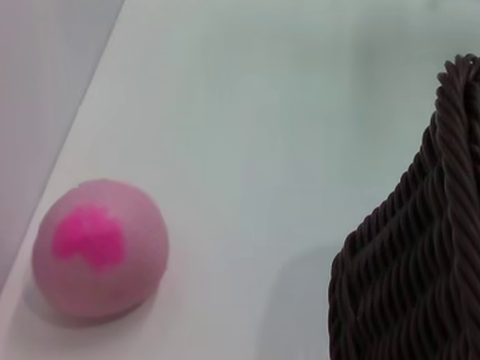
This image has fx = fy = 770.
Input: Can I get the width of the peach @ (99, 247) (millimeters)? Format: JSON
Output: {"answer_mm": 61}
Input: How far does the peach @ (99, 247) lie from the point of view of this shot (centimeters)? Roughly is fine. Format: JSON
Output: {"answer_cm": 35}
